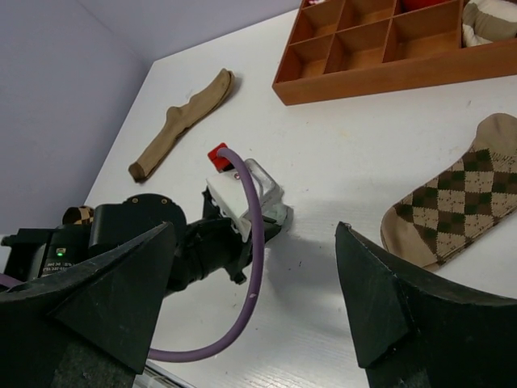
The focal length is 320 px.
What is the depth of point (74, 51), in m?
0.82
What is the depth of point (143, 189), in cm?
67.2
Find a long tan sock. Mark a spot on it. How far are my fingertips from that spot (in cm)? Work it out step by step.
Where the fingertips would meet: pixel (253, 232), depth ≈ 14.9 cm
Long tan sock: pixel (447, 213), depth ≈ 32.2 cm
Ahead = object depth - fingertip depth = 32.2 - 14.9 = 17.3 cm
Right of the fingertips ≈ 19.2 cm
Down from the fingertips ≈ 0.3 cm
Distance = √(ahead² + right² + down²) = √(17.3² + 19.2² + 0.3²) = 25.8 cm
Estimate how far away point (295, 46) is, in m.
0.52
